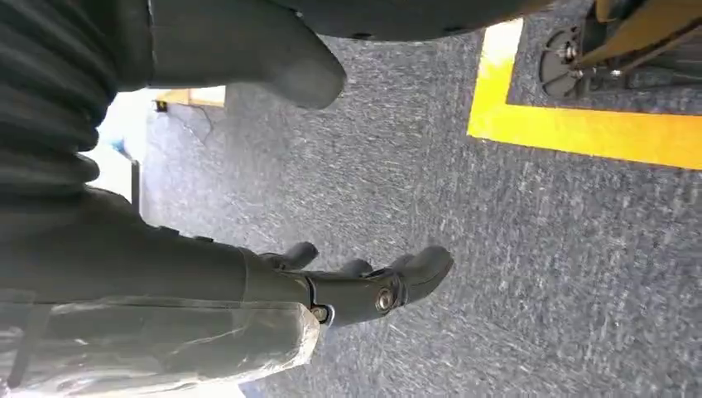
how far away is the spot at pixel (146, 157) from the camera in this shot 2.110 m
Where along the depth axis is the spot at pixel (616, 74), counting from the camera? 0.399 m
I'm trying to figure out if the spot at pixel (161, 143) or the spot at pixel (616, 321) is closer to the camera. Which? the spot at pixel (616, 321)
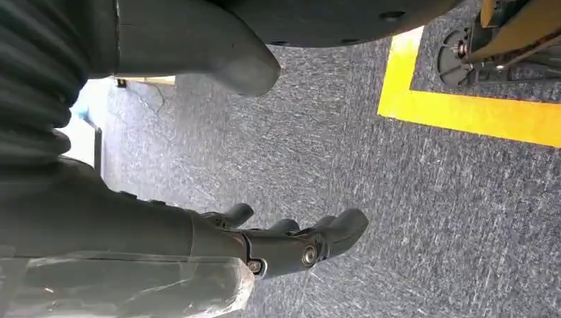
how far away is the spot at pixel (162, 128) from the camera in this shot 1.439 m
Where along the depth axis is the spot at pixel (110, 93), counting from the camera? 2.022 m
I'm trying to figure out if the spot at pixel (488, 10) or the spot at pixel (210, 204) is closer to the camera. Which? the spot at pixel (488, 10)
